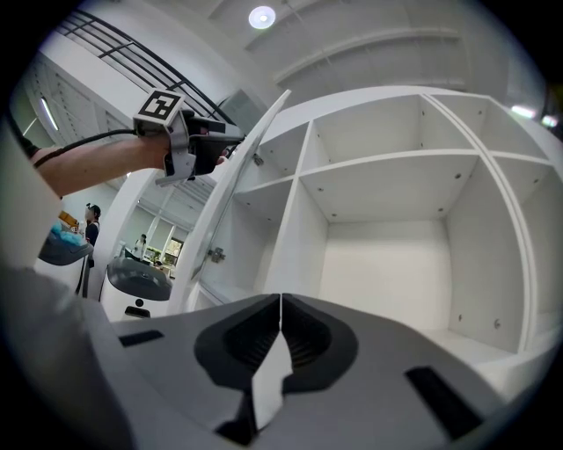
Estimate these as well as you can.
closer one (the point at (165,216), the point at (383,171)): the point at (383,171)
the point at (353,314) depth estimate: 6.4 cm
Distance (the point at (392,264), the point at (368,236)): 11.1 cm
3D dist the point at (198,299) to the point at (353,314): 43.6 cm
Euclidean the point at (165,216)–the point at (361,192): 535.9 cm
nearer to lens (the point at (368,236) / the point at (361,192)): the point at (361,192)
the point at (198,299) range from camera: 33.5 cm
